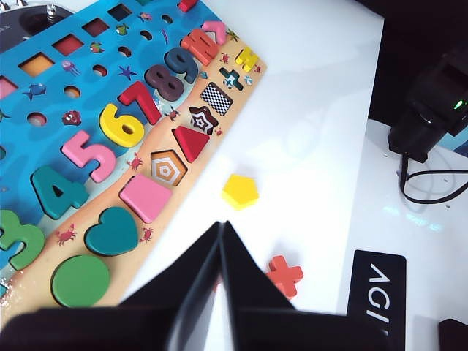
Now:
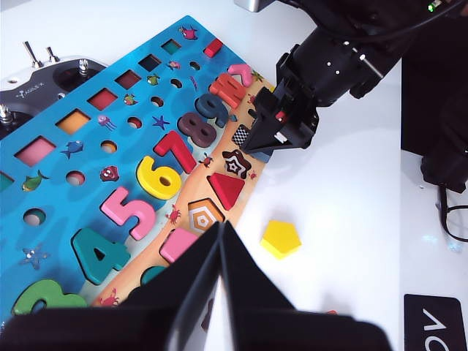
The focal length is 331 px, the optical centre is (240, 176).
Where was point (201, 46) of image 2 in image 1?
[176, 0]
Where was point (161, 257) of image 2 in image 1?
[121, 200]
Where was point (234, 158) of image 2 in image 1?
[201, 114]
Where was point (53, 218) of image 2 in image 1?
[13, 155]
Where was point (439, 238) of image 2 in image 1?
[395, 203]
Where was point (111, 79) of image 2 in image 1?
[78, 25]
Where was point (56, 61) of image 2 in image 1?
[23, 5]
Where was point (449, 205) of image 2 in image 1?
[409, 173]
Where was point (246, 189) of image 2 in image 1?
[211, 145]
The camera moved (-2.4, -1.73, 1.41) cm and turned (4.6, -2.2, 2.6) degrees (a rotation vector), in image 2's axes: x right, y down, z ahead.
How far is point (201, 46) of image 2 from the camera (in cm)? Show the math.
Same point in image 1: (176, 0)
Lens distortion: small
Without the rotation = (176, 0) rotated by (-4.6, 2.2, -2.6) degrees = (184, 36)
Disparity in x = 184 - 201 = -17 px
Pixels from centre = 184 - 240 = -56 px
Depth = (focal length * move right - pixels from centre * move ahead) / disparity = (331 * (-2.4) - (-56) * 1.41) / (-17) = (-794.4 - (-78.96)) / (-17) = -715.44 / (-17) = 42.1 cm
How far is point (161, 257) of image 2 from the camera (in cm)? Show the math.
Same point in image 1: (121, 200)
Lens distortion: small
Without the rotation = (121, 200) rotated by (-4.6, 2.2, -2.6) degrees = (136, 232)
Disparity in x = 136 - 161 = -25 px
Pixels from centre = 136 - 240 = -104 px
Depth = (focal length * move right - pixels from centre * move ahead) / disparity = (331 * (-2.4) - (-104) * 1.41) / (-25) = (-794.4 - (-146.64)) / (-25) = -647.76 / (-25) = 25.9 cm
